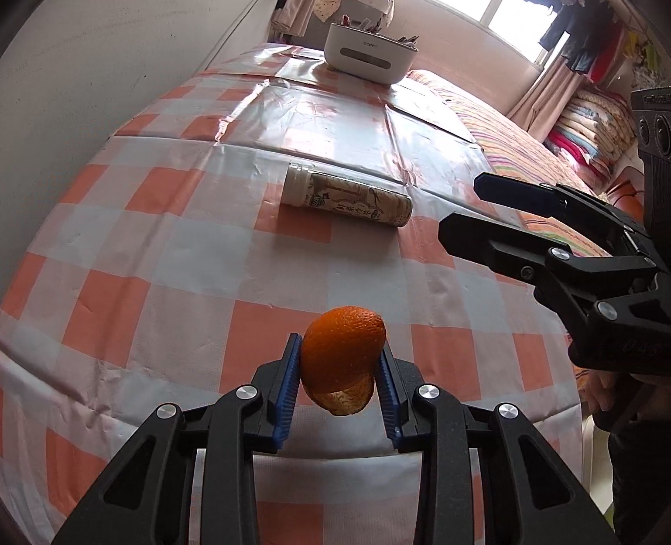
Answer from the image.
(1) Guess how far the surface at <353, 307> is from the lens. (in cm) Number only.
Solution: 10.8
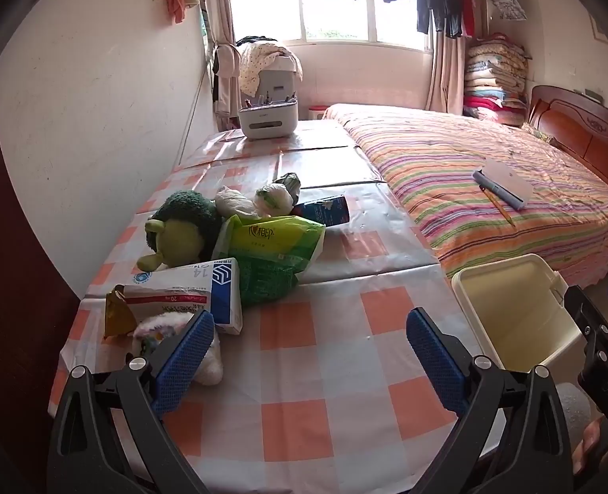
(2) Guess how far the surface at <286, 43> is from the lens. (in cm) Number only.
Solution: 190.9
